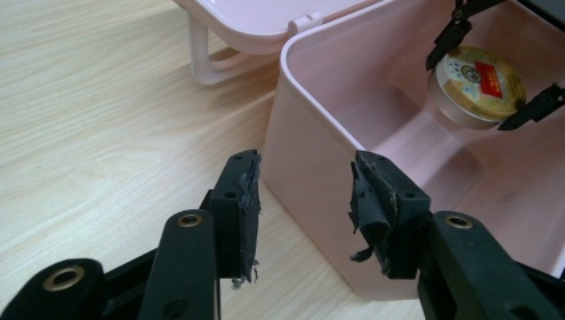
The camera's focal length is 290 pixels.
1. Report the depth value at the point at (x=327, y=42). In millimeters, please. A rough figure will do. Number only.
178
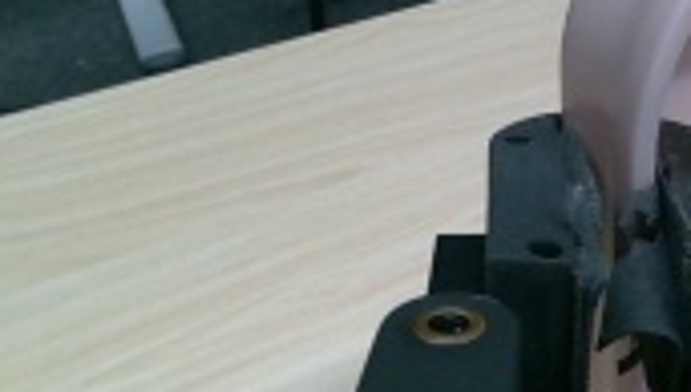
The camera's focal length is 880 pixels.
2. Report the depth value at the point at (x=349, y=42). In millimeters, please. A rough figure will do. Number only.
521
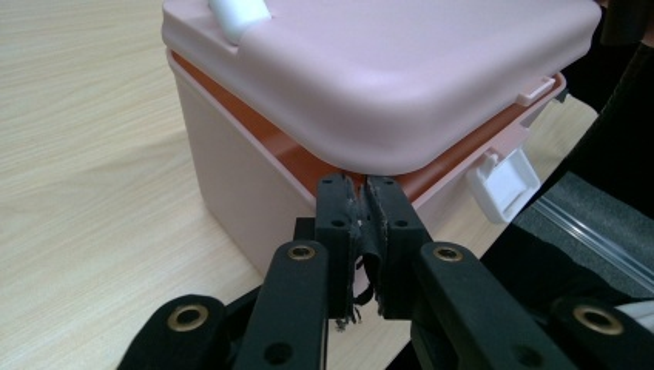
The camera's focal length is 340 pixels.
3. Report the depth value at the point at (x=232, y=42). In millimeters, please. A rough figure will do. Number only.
135
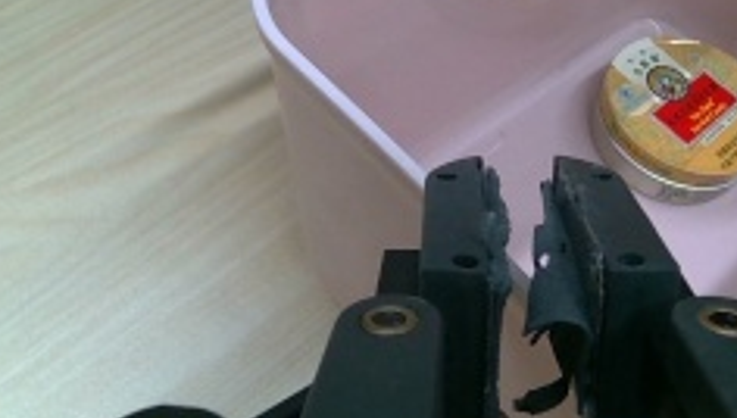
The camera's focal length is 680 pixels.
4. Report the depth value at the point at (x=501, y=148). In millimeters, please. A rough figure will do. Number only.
267
